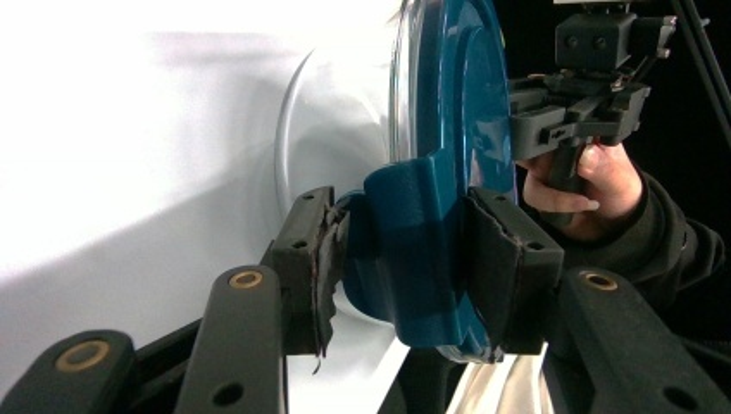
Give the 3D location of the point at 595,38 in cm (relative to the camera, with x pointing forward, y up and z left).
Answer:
(23.2, 10.5, -14.4)

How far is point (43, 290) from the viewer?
94 mm

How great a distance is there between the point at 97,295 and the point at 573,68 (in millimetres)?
287

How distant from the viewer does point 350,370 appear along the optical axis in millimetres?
162

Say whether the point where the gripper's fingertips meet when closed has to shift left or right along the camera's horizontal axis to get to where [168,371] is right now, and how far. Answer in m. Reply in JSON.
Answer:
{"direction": "left", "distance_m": 0.042}

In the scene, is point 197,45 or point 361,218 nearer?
point 361,218

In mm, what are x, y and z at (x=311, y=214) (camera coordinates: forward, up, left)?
(91, -2, 13)

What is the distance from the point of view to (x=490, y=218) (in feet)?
0.279

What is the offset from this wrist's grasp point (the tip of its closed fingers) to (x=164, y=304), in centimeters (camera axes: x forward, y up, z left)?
(0.1, -2.3, 7.2)

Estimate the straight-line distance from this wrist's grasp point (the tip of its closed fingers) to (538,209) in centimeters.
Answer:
22.8

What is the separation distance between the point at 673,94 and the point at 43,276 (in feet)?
4.292

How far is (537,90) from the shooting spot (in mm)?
251

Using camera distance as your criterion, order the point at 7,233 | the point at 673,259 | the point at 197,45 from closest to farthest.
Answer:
the point at 7,233 → the point at 197,45 → the point at 673,259

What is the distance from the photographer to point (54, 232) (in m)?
0.100

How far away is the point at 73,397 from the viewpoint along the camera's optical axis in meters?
0.047

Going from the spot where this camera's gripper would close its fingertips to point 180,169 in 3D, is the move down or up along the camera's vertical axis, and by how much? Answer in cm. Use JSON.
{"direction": "up", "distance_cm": 2.1}

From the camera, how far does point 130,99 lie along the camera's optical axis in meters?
0.129

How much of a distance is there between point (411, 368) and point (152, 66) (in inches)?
10.03

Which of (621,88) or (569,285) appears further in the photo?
(621,88)

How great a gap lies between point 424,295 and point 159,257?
0.084m

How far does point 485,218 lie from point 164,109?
0.396 ft

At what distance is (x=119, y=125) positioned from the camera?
124 mm

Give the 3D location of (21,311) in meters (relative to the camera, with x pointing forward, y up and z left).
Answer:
(0.090, -0.025, 0.083)

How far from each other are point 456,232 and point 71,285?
103mm

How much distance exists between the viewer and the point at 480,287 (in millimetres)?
90

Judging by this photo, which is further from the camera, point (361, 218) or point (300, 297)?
point (361, 218)

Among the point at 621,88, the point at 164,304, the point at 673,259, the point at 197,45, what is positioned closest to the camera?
the point at 164,304
